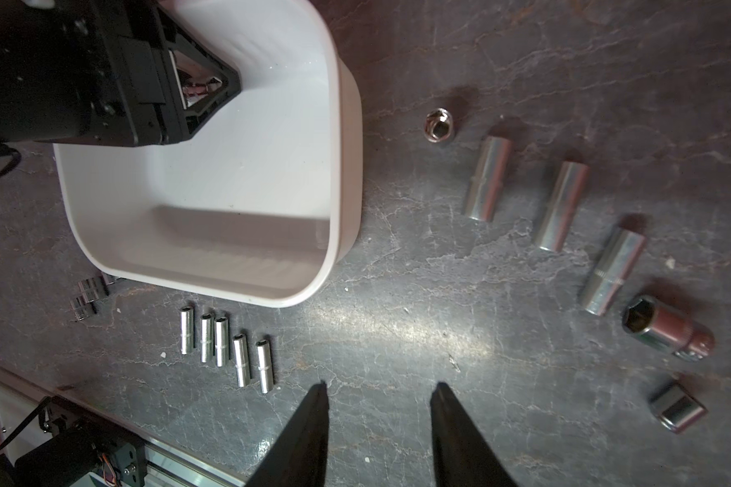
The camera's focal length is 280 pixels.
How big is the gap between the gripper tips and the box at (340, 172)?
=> Around 99 mm
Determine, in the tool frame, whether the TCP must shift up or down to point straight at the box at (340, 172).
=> Up
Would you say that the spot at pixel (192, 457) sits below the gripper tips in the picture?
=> Yes
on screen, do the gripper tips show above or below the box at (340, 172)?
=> Below
